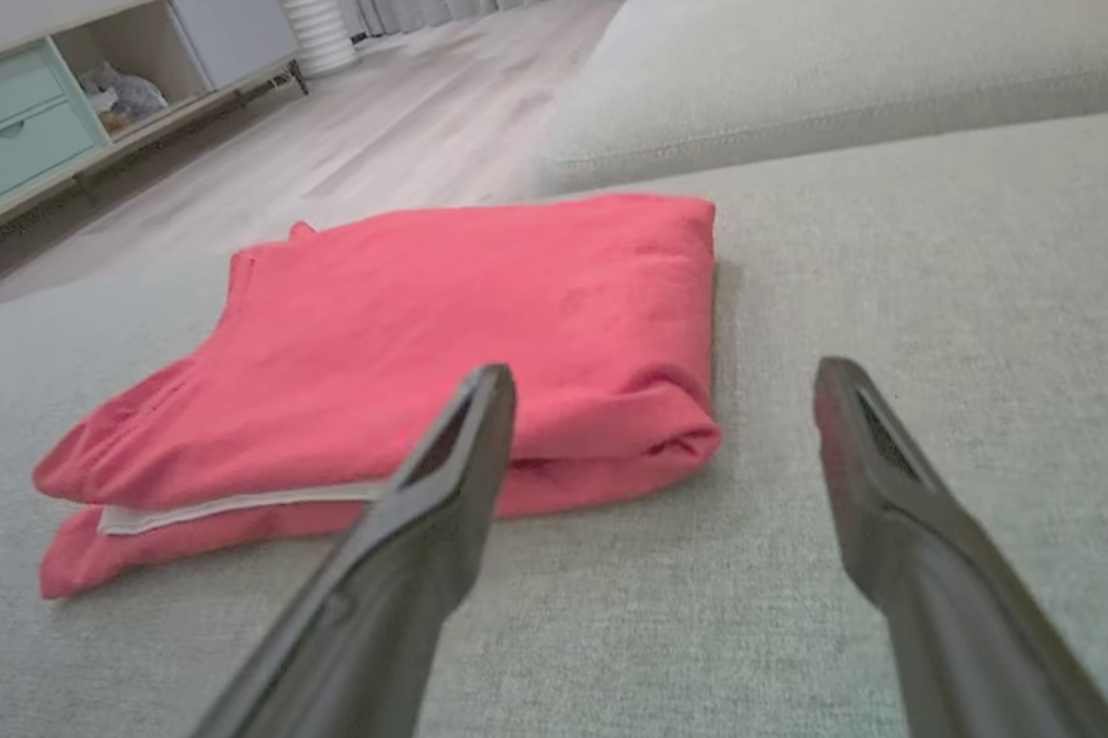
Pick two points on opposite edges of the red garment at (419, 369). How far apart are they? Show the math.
Real size: about 20.5 cm
Edges: (73, 429), (710, 319)
Size in pixels = sqrt((710 - 73)^2 + (429 - 319)^2) = 646 px
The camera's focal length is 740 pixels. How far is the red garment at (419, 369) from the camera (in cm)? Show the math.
Distance = focal length * real size / size in pixels = 740 * 20.5 / 646 = 23.5 cm
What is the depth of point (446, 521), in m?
0.079
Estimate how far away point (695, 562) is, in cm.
18.7
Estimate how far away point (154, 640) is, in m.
0.207
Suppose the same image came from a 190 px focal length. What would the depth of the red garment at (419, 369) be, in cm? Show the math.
Distance = focal length * real size / size in pixels = 190 * 20.5 / 646 = 6.0 cm
